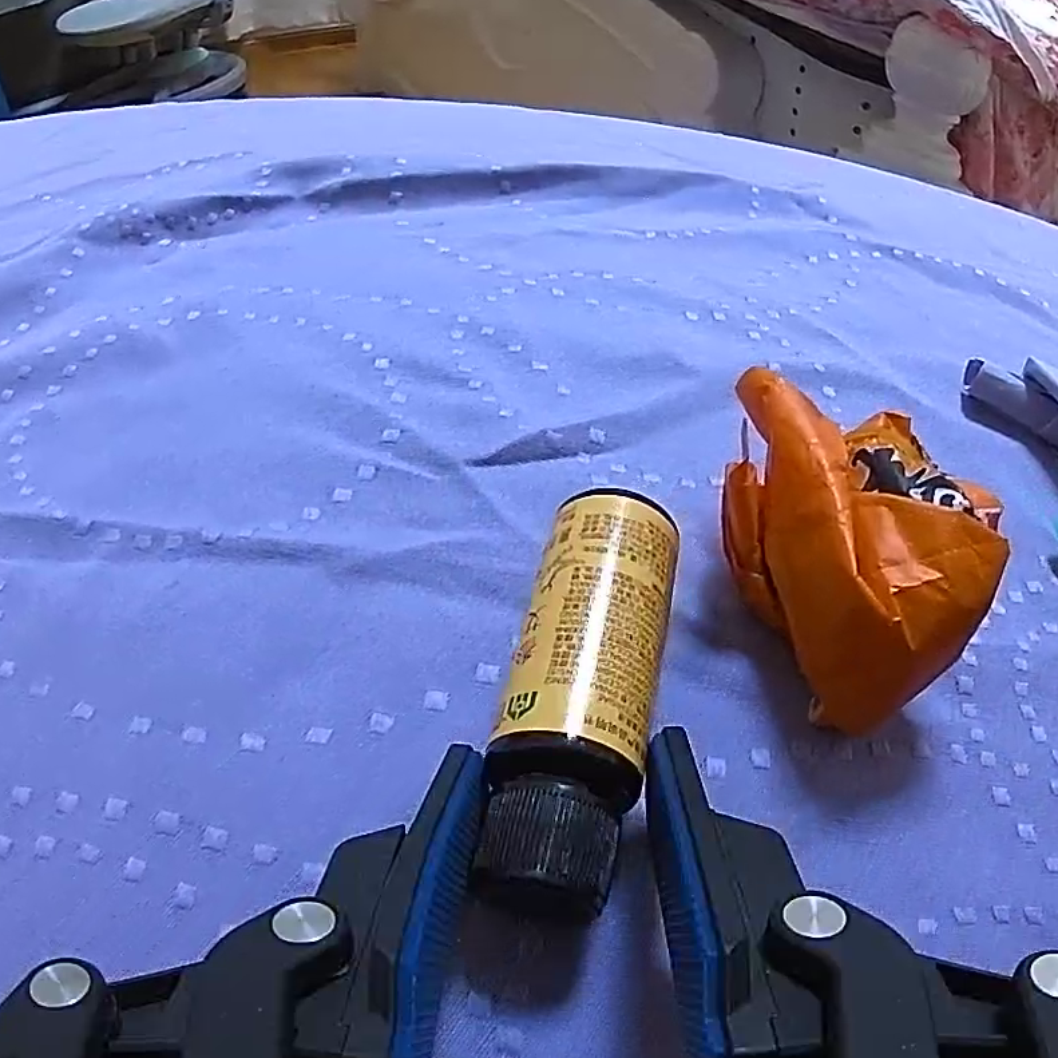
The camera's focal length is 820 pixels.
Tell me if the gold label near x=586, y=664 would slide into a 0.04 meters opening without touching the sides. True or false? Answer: true
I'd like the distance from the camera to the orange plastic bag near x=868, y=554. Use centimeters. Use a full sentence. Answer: From the viewpoint of this photo, the orange plastic bag near x=868, y=554 is 12 centimeters away.
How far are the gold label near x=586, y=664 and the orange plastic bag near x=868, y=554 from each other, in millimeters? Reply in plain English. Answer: Straight-line distance, the gold label near x=586, y=664 to the orange plastic bag near x=868, y=554: 48 millimeters.
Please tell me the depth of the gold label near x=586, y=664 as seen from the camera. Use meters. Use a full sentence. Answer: The camera is separated from the gold label near x=586, y=664 by 0.12 meters.
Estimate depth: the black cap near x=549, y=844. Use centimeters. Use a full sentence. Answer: From the lens, the black cap near x=549, y=844 is about 11 centimeters away.
